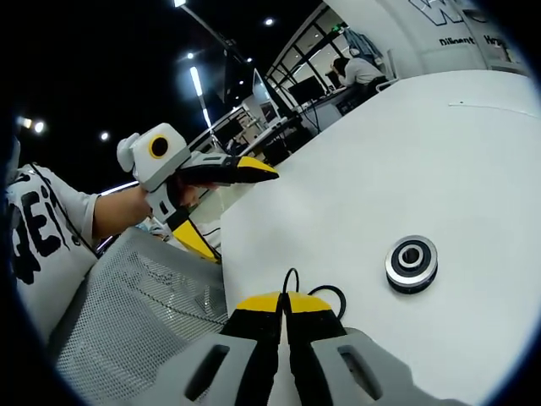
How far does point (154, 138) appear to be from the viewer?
0.163 metres

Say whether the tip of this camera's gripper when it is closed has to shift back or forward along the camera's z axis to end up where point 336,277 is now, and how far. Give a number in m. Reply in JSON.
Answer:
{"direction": "forward", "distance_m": 0.023}

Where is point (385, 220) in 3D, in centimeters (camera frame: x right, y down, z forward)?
(10.9, 1.3, 16.0)

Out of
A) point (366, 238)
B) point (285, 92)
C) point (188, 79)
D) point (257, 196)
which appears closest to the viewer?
point (366, 238)

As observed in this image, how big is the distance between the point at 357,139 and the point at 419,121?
0.517 ft

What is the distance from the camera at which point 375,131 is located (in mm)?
334

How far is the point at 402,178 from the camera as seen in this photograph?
18.1 cm

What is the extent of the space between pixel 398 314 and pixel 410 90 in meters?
0.715

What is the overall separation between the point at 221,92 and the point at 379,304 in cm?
101.7

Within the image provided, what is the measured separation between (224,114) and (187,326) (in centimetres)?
567.3

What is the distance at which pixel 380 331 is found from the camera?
8.5cm

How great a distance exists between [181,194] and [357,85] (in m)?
2.114

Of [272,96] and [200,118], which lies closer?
[272,96]

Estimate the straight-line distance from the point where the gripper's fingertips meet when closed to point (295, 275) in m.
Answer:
0.060

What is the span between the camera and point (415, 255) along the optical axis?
94 mm

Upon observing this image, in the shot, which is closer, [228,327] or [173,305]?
[228,327]

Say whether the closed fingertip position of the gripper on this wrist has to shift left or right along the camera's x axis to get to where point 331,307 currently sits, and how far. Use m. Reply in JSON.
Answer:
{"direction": "right", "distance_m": 0.040}

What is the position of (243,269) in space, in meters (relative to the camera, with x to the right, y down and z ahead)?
(-0.051, 0.091, 0.252)

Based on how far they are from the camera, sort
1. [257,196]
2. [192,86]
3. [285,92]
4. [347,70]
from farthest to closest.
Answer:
[285,92] > [192,86] > [347,70] > [257,196]

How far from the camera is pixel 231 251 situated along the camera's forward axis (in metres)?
0.323

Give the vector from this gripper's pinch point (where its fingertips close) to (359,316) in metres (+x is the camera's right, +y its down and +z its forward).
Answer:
(0.056, 0.019, -0.020)

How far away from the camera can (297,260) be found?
0.198m

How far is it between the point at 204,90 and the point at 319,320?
411.5 centimetres

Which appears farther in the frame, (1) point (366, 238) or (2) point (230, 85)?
(2) point (230, 85)

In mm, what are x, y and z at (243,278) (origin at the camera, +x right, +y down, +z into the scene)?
(-49, 99, 234)

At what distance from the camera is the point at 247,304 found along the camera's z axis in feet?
0.273

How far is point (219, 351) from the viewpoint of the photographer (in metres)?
0.047
